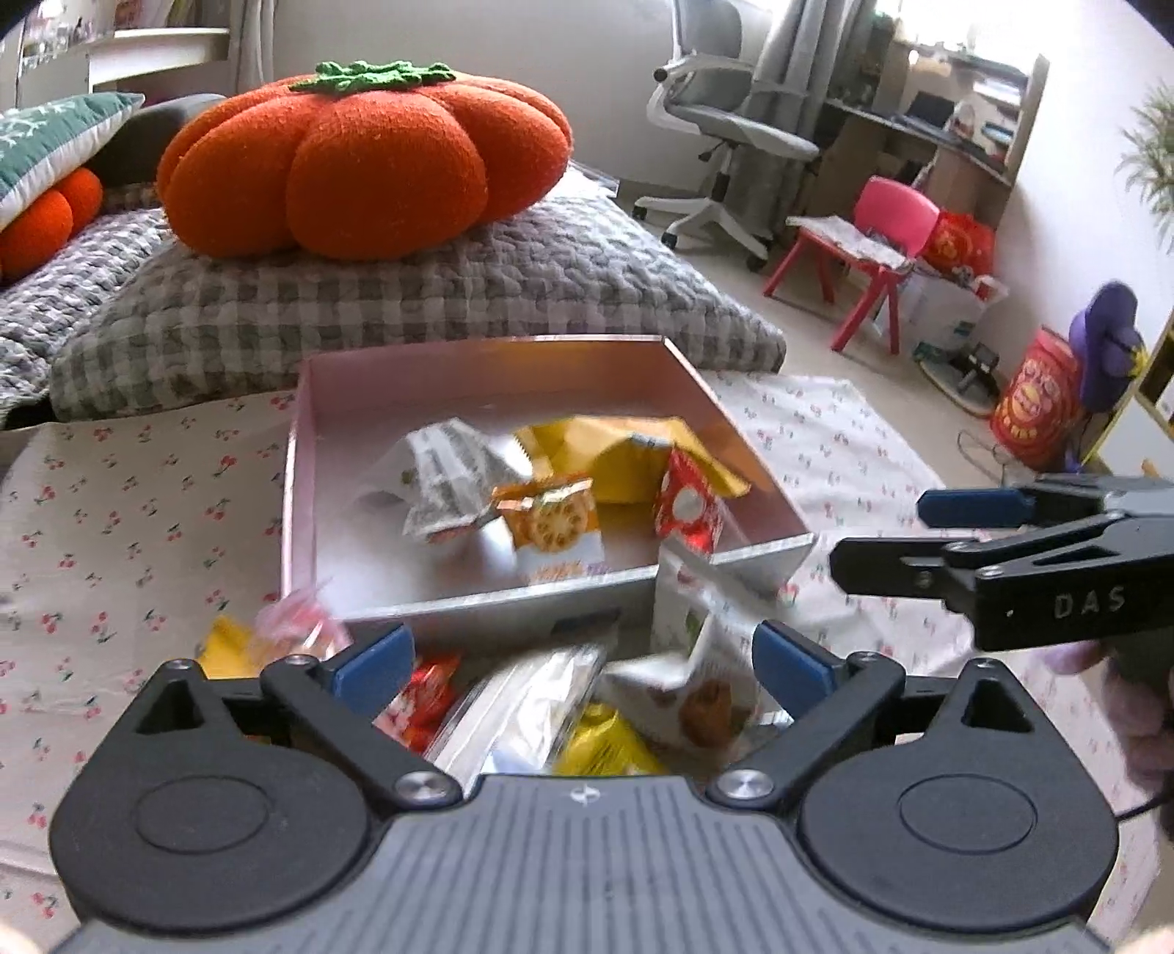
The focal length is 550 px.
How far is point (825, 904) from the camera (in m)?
0.04
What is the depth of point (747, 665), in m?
0.20
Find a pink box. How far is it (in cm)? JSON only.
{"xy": [344, 544], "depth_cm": 26.4}
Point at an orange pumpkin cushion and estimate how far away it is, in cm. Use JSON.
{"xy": [360, 160], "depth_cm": 27.8}
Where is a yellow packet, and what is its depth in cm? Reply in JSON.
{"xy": [621, 455], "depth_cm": 28.6}
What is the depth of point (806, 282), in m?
1.71
